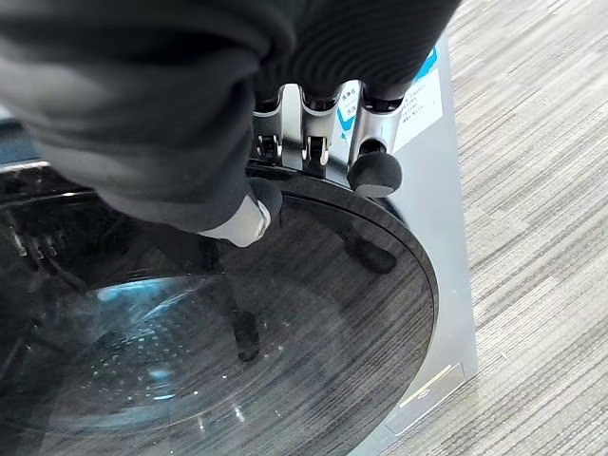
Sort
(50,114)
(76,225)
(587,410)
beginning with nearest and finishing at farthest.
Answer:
(50,114)
(76,225)
(587,410)

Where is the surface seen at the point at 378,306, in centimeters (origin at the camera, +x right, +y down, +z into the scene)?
(6.6, 4.6, 22.2)

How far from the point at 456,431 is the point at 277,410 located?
0.361 meters

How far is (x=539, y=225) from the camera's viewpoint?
1.894 ft

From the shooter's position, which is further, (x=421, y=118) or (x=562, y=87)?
(x=562, y=87)

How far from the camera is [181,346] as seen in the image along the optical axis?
0.626 ft

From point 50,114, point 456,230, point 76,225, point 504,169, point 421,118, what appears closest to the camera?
point 50,114

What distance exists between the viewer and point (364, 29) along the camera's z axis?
0.065 m

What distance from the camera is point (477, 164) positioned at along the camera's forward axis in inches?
27.99

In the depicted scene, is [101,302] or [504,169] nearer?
[101,302]

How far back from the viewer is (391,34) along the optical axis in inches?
2.66

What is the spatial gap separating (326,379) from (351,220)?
0.155 meters

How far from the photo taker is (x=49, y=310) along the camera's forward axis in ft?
0.483

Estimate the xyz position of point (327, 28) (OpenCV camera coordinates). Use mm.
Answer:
(8, -45, 63)

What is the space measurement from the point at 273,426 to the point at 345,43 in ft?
0.955

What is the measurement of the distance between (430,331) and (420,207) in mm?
111

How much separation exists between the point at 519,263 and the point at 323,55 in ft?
2.097

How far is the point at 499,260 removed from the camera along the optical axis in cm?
57.0

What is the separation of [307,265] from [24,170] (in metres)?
0.136

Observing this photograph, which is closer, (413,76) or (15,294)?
(413,76)

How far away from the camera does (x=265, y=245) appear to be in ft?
0.539

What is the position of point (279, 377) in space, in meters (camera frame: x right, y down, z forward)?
(-0.008, 0.106, 0.239)

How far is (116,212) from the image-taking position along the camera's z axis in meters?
0.126
